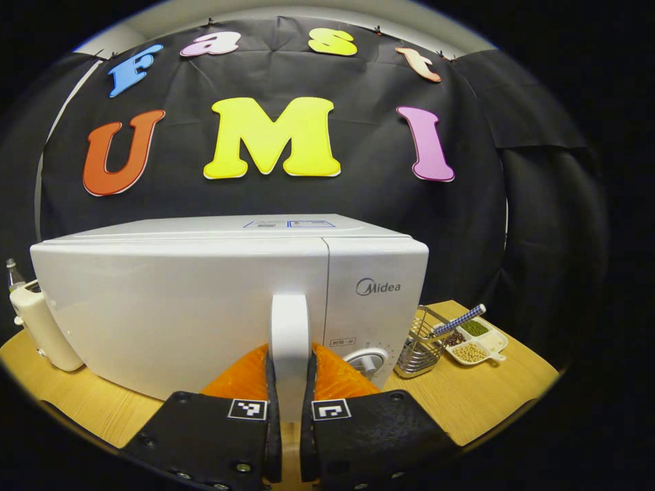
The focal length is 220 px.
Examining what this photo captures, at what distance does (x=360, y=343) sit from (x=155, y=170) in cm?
59.7

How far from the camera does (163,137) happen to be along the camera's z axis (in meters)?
0.383

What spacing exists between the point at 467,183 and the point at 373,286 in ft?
2.260

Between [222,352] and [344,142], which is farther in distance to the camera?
[344,142]

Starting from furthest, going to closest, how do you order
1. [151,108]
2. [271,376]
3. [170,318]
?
[151,108] → [170,318] → [271,376]

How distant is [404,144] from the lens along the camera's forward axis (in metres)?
0.533

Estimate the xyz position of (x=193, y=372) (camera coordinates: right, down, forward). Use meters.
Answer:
(-0.103, 0.119, 0.123)

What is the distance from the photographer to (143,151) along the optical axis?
0.367 m

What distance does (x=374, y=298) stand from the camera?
0.447 ft

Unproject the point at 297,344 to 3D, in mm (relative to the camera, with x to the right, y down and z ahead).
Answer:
(-14, 61, 106)

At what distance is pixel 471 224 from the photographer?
0.612 meters

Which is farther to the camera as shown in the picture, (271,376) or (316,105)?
(316,105)

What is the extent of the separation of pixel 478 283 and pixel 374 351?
733mm

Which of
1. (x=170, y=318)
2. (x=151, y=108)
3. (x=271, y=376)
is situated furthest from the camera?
(x=151, y=108)

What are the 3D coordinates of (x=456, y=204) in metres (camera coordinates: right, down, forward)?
(0.411, -0.145, 0.592)

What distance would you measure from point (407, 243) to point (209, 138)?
54.2cm

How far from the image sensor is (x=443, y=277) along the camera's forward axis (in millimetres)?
619

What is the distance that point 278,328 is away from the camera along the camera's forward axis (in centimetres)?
10.7

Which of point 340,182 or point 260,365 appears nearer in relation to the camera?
point 260,365

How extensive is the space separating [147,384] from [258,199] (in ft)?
1.544

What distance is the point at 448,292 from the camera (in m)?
0.633

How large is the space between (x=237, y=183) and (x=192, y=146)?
0.572 feet

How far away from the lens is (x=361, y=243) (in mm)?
133
